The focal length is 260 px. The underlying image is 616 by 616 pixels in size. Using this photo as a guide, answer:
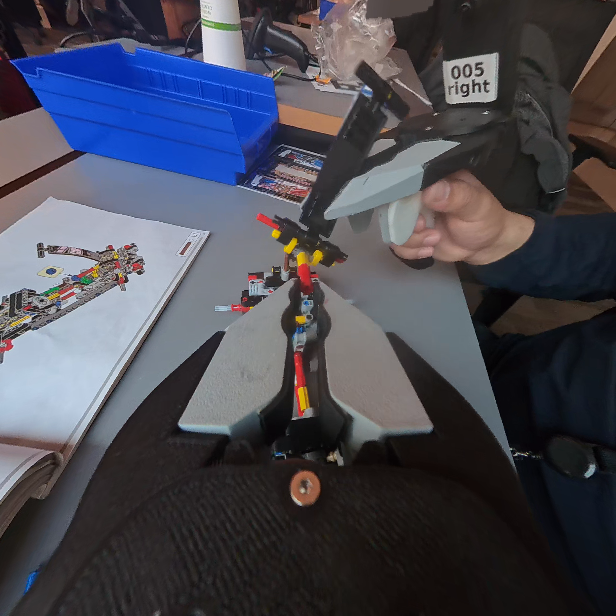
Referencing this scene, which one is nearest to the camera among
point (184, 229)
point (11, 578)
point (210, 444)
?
point (210, 444)

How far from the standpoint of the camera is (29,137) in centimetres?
41.0

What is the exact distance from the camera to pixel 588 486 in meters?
0.193

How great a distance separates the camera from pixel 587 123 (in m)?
4.123

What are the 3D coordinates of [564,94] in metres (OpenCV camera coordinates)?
(0.784, -0.654, 0.790)

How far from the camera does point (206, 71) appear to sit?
455mm

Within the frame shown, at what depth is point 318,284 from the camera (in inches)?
5.00

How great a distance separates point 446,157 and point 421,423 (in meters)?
0.158

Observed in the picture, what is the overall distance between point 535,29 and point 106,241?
1.259 meters

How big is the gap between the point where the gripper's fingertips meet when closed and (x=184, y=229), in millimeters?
242

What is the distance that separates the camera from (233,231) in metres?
0.336

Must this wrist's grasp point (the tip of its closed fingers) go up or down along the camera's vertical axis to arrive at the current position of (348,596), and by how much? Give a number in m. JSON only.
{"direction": "down", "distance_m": 0.058}

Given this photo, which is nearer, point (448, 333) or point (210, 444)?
point (210, 444)

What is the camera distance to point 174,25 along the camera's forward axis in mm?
655

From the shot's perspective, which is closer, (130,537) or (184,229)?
(130,537)

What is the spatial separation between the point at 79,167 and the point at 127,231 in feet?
0.592

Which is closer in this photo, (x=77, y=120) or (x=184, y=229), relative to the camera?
(x=184, y=229)

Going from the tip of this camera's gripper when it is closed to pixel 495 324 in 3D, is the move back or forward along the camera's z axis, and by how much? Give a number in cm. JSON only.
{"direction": "forward", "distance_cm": 111.6}

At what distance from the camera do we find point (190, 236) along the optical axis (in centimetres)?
31.3

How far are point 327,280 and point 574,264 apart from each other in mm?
263

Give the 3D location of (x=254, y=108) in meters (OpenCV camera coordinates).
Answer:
(-0.100, -0.373, 0.483)

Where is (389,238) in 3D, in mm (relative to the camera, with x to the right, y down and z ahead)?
(59, -51, 188)

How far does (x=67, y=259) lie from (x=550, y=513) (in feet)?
1.615

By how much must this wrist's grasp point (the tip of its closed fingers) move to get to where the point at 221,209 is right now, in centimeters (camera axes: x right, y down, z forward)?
(-12.1, -12.4, 21.0)

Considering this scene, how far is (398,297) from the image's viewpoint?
30.3cm

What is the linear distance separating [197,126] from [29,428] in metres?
0.362

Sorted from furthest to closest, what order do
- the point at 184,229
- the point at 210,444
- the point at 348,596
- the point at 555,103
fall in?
the point at 555,103 > the point at 184,229 > the point at 210,444 > the point at 348,596
